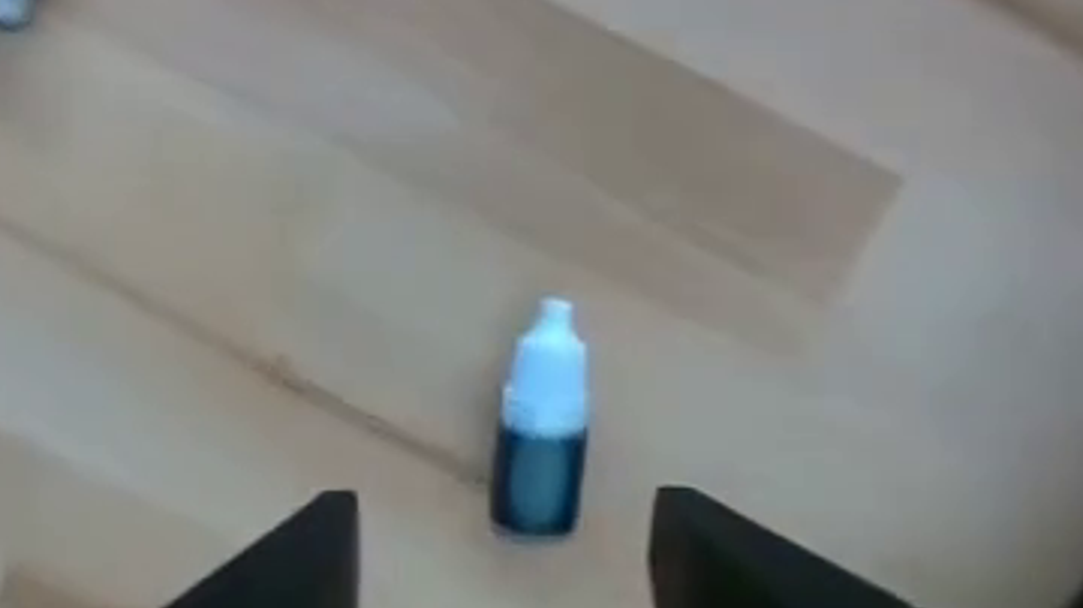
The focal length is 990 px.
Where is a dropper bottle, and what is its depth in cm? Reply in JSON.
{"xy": [543, 407], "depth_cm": 19.6}
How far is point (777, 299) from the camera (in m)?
0.202
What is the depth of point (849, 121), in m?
0.192
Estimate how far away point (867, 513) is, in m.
0.213
